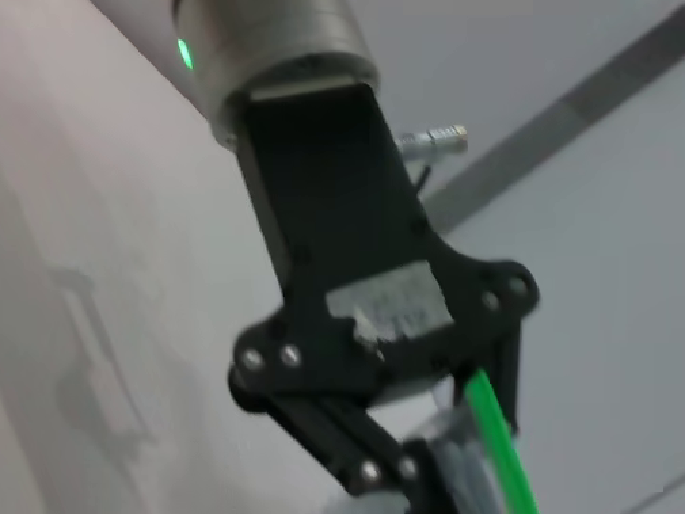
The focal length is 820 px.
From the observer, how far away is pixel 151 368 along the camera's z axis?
1.326ft

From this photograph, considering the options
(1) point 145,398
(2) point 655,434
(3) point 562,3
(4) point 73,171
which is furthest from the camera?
(3) point 562,3

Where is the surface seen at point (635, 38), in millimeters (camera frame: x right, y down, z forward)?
(300, -224, 837)

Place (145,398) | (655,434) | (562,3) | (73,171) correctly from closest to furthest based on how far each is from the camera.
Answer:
(145,398) → (73,171) → (655,434) → (562,3)

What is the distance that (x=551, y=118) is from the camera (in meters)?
0.876

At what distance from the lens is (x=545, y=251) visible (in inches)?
31.17

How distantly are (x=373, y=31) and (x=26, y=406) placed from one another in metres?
0.541

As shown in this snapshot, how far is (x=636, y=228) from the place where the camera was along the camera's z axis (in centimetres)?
75.3

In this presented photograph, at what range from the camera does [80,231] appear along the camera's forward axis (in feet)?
1.423

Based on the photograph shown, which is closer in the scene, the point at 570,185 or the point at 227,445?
the point at 227,445

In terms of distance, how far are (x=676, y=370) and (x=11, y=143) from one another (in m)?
0.502

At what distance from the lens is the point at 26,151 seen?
443 mm

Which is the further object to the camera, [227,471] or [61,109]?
[61,109]

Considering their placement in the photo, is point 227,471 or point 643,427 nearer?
point 227,471

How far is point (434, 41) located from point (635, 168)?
0.231 meters

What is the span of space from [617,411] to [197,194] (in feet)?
1.206

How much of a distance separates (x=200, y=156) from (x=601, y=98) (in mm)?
451

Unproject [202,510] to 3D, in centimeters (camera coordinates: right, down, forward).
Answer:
(-5.9, 10.8, 35.4)

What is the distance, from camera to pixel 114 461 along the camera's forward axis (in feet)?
1.085

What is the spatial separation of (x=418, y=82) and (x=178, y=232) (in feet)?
1.189

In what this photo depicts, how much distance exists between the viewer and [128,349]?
39.8 cm

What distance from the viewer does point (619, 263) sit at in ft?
2.426

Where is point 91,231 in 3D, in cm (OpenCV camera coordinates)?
(-13.3, -1.4, 44.3)
